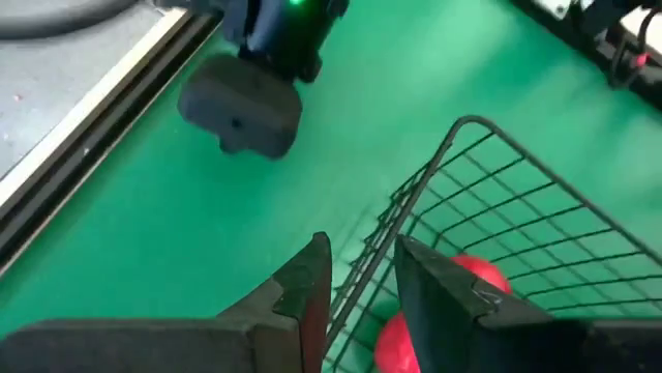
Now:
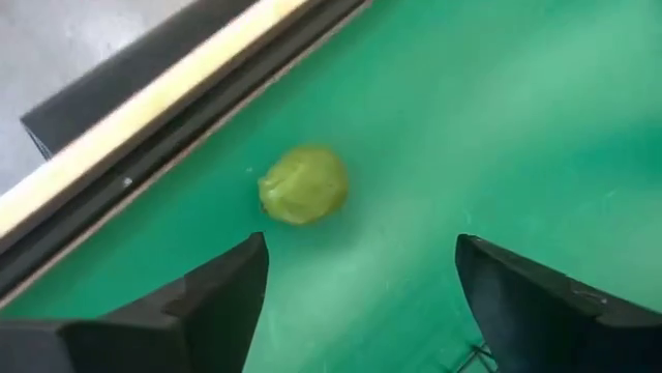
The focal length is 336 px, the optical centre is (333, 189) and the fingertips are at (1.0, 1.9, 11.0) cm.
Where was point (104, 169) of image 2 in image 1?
[73, 139]
